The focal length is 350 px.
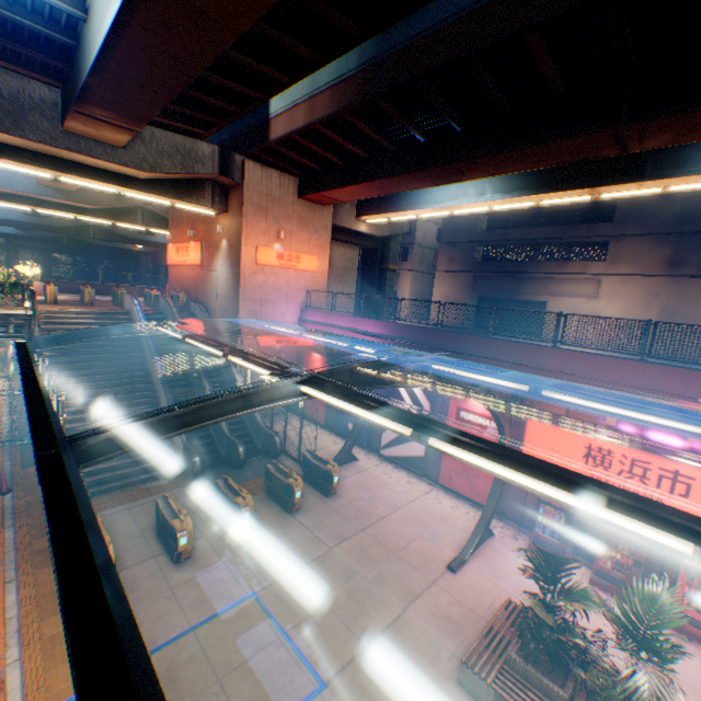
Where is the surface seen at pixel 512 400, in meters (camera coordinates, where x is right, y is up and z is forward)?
(5.75, -1.77, 12.47)

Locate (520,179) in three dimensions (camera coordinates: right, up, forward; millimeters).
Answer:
(8466, 8520, 17422)

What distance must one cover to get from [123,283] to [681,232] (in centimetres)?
6459

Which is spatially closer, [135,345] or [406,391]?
[406,391]

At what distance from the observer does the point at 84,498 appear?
2705mm

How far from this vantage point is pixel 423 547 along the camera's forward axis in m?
12.1

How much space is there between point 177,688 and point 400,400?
496 inches

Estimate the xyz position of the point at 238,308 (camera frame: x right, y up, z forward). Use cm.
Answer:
(-652, 245, 2034)

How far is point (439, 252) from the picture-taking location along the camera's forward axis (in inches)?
1526

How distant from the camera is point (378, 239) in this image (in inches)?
1171

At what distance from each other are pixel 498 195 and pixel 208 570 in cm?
2036

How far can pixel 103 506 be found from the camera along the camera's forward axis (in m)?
12.7

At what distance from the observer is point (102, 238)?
45.6 metres

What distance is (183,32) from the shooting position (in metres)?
7.95

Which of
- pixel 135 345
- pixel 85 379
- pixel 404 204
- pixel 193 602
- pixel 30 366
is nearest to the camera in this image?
pixel 30 366

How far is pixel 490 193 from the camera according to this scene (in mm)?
18547

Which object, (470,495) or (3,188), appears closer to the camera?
(470,495)

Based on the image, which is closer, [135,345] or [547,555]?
[547,555]

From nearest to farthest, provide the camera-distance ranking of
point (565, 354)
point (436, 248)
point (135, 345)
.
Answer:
1. point (565, 354)
2. point (135, 345)
3. point (436, 248)

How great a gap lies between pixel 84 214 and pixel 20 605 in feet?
90.5

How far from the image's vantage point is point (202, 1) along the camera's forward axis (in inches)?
277

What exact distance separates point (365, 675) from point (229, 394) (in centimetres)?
766

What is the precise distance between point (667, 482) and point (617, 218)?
2519 centimetres
